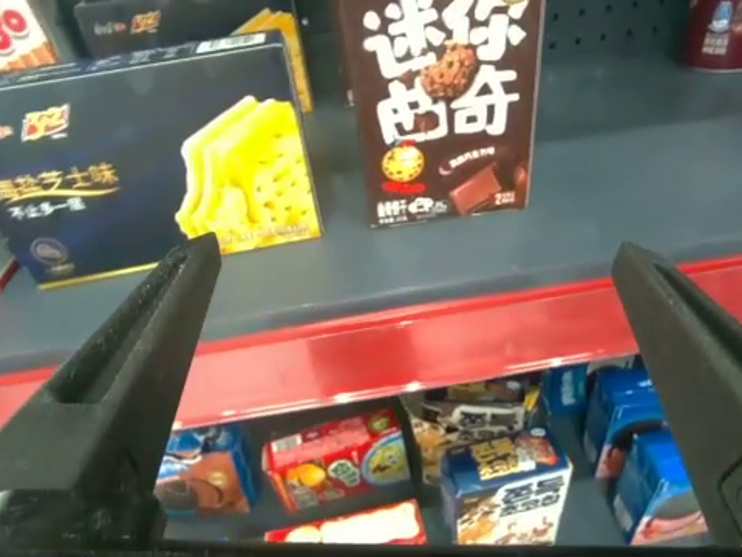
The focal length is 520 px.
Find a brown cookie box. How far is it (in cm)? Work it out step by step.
Location: (445, 101)
Edge pixels: (356, 113), (535, 113)
Size in the image = 535 - 356 = 179 px
Physical size ≈ 9.2 cm
Distance from the camera = focal length × physical size / size in the image = 520 × 9.2 / 179 = 26.7 cm
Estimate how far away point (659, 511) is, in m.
0.489
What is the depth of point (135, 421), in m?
0.083
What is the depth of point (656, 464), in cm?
47.3
